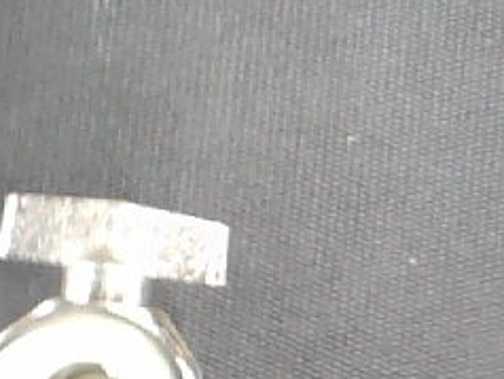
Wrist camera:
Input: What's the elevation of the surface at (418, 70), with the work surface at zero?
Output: about 0.0 cm
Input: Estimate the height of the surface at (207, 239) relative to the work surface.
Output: about 5.2 cm
